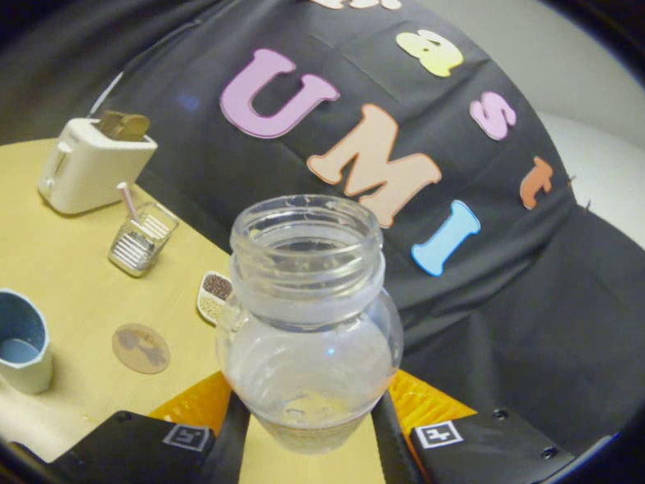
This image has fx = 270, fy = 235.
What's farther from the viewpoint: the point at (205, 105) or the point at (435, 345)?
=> The point at (435, 345).
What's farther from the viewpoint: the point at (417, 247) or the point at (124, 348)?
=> The point at (417, 247).
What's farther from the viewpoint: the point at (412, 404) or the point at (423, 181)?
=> The point at (423, 181).
